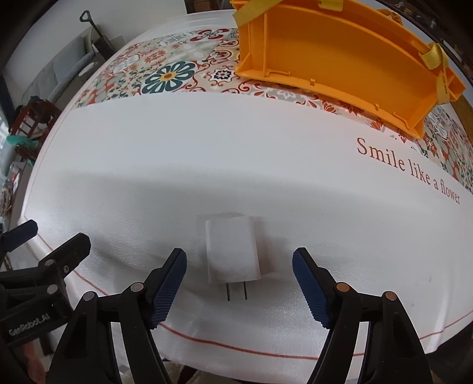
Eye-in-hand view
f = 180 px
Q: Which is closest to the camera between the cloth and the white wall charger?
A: the white wall charger
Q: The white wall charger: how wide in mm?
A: around 35 millimeters
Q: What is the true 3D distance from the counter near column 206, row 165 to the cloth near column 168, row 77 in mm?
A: around 191 millimeters
